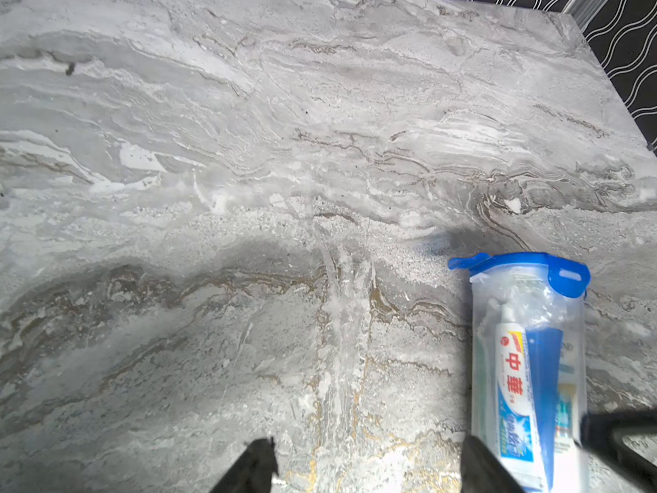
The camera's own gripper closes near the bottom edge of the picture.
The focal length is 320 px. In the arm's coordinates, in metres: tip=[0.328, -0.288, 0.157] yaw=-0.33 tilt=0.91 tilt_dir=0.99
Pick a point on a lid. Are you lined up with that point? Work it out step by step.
Lid: pixel (569, 274)
Going straight down, the gripper lands at: (302, 438)
Offset right in the image ≈ 0.159 m
Offset up in the image ≈ 0.096 m
Image right, in the arm's axes = (cos(yaw), sin(yaw)) = (cos(-0.33), sin(-0.33)) = (0.946, -0.324)
Image up, in the arm's axes = (-sin(yaw), cos(yaw)) = (0.324, 0.946)
Move = offset right × image right + offset up × image up = 0.159 × (0.946, -0.324) + 0.096 × (0.324, 0.946) = (0.182, 0.039) m
Target = tip + move = (0.328, -0.288) + (0.182, 0.039) = (0.510, -0.249) m
Length of the move = √(0.182² + 0.039²) = 0.186 m
Lined up (within 0.02 m)? 0.186 ≥ 0.02, so no
